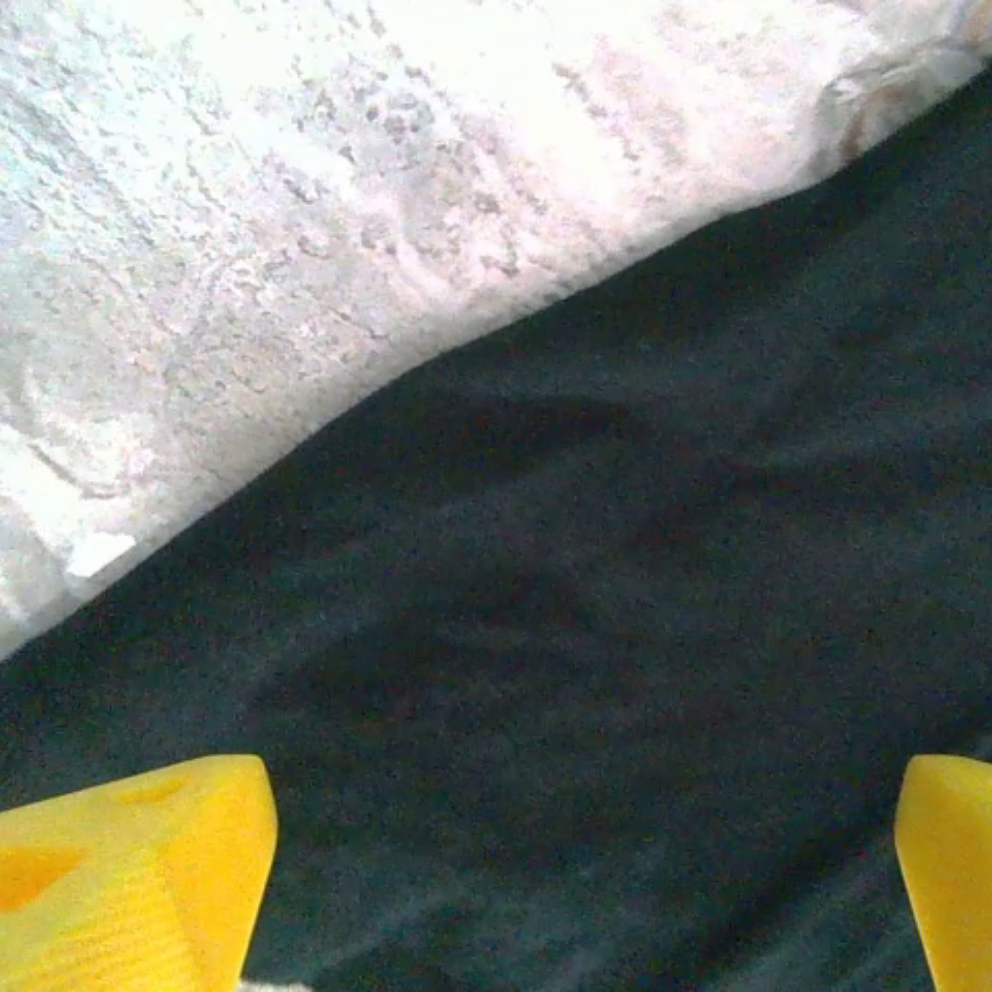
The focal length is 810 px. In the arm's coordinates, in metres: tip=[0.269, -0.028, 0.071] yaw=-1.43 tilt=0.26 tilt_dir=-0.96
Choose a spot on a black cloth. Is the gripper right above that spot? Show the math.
Black cloth: at (587, 641)
Going straight down, the gripper lands at: (511, 598)
Gap right in the picture ≈ 0.014 m
Gap up in the picture ≈ -0.010 m
Picture right, in the arm's axes = (cos(yaw), sin(yaw)) = (cos(-1.43), sin(-1.43)) = (0.140, -0.990)
Picture up, in the arm's axes = (-sin(yaw), cos(yaw)) = (0.990, 0.140)
Move = gap right × picture right + gap up × picture up = 0.014 × (0.140, -0.990) + (-0.010) × (0.990, 0.140) = (-0.008, -0.015) m
Goal = tip + move = (0.269, -0.028) + (-0.008, -0.015) = (0.261, -0.043) m
Distance to move = √((-0.008)² + (-0.015)²) = 0.017 m
Lined up (within 0.02 m)? 0.017 < 0.02, so yes
